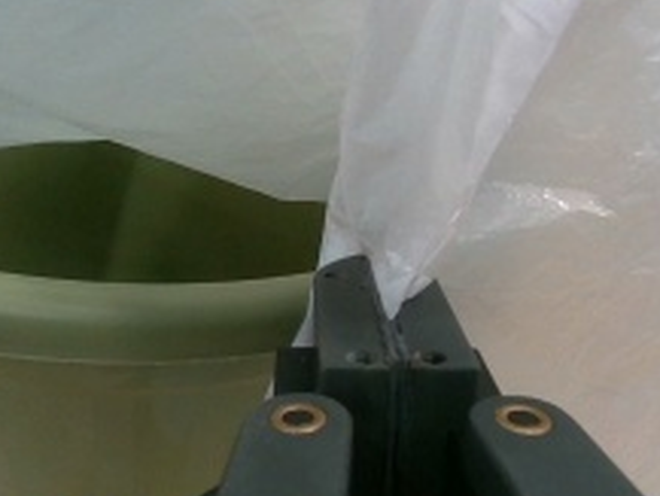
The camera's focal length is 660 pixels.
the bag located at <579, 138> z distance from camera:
4.5 inches
